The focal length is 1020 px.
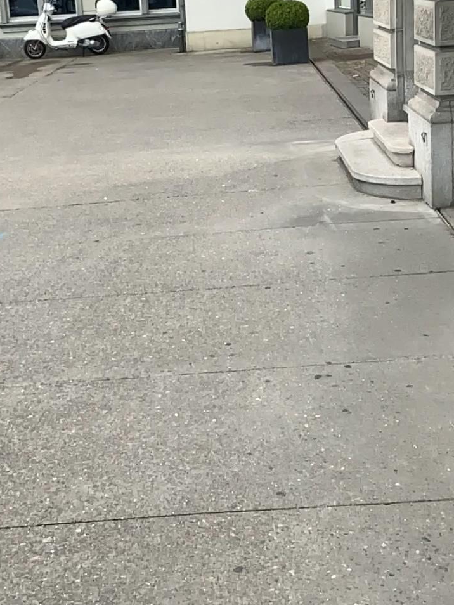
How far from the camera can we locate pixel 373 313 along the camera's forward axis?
4824mm

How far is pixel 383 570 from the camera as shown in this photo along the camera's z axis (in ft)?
9.44

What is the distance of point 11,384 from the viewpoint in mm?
4302

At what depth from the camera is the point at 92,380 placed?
14.1 ft

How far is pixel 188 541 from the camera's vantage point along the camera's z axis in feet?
10.1

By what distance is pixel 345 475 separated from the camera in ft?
11.1

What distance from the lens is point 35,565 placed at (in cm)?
301

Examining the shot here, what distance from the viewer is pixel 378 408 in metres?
3.84
